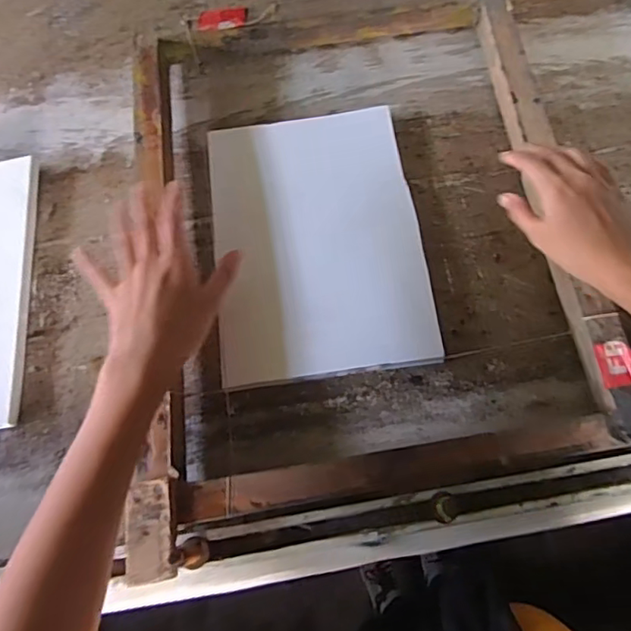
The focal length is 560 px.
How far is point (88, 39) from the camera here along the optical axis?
2.180ft

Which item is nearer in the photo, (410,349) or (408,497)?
(408,497)

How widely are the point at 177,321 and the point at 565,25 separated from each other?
0.557 m

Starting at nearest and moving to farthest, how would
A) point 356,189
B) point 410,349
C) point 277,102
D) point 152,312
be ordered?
1. point 152,312
2. point 410,349
3. point 356,189
4. point 277,102

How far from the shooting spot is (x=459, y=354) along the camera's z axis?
0.507m

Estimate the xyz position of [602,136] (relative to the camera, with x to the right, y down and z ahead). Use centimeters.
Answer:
(30.9, -19.2, 56.1)

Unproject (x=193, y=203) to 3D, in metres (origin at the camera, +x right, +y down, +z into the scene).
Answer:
(-0.120, -0.116, 0.583)

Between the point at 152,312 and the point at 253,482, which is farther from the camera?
the point at 253,482

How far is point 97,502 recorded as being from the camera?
1.196 feet

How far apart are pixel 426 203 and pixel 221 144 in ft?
0.720

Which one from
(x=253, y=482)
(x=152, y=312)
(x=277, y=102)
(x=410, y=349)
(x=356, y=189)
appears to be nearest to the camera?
(x=152, y=312)

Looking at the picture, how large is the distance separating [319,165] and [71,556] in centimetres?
39.3

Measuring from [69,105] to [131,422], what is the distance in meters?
0.425

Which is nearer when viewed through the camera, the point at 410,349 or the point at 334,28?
the point at 410,349

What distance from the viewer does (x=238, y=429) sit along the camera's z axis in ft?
1.646

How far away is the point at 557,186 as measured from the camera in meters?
0.395

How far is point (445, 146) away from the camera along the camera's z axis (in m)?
0.577

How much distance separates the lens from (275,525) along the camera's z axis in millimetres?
454

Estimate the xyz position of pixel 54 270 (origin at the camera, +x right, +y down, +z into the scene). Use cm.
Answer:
(-24.7, -4.6, 57.2)

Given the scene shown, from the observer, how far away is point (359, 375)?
20.09 inches

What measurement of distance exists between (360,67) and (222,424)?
0.414 metres

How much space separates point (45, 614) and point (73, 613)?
0.017m

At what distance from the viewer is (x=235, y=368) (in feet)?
1.684
